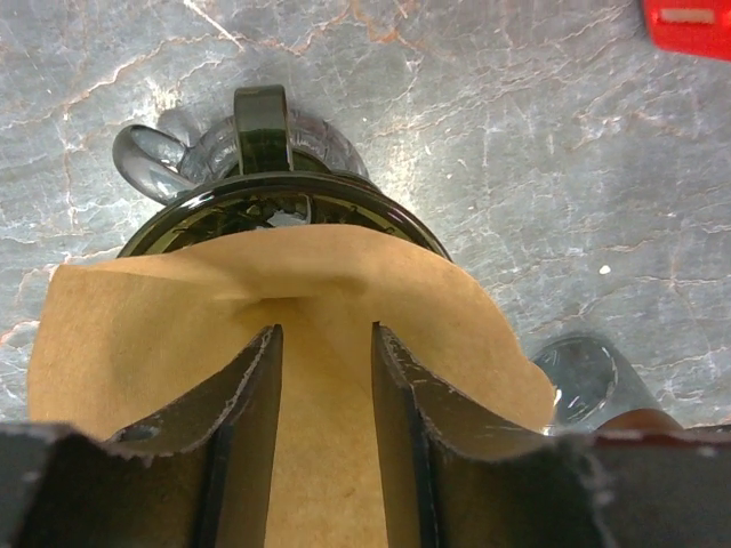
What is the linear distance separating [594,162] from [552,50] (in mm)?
76

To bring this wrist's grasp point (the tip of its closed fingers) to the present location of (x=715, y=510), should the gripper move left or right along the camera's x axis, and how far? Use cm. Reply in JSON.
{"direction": "right", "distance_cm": 3.4}

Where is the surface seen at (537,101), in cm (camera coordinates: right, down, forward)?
(10.1, -10.2, 29.8)

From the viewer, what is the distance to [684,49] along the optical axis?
0.862ft

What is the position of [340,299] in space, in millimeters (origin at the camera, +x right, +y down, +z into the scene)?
(-8, 8, 149)

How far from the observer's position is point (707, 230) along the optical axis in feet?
1.166

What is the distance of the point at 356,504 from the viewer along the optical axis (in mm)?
131

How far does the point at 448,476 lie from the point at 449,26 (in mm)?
271

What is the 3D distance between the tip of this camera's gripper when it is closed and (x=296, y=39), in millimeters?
184

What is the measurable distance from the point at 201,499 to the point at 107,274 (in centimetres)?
7.2

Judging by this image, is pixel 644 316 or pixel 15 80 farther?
pixel 644 316

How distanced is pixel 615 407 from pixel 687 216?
0.502 feet

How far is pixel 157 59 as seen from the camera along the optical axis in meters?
0.252

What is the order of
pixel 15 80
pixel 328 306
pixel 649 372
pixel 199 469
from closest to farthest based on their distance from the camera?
pixel 199 469, pixel 328 306, pixel 15 80, pixel 649 372

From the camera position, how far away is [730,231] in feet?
1.176

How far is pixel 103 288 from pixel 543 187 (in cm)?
27.8

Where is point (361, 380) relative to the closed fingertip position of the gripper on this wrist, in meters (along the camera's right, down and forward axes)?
(0.010, 0.016, 0.015)

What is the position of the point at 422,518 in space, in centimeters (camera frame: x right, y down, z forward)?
(0.8, 3.4, 6.8)

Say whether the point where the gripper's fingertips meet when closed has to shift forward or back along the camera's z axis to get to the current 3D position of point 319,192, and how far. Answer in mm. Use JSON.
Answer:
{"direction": "back", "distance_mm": 29}

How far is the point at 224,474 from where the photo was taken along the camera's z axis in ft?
0.204

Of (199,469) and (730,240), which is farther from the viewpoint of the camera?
(730,240)

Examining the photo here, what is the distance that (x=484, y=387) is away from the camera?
11.8 cm

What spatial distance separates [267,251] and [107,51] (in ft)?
0.680

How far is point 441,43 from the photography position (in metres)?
0.275

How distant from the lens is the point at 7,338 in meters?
0.296

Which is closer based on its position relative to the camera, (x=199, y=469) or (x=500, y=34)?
(x=199, y=469)

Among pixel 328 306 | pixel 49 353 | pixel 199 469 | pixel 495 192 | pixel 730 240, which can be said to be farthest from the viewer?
pixel 730 240
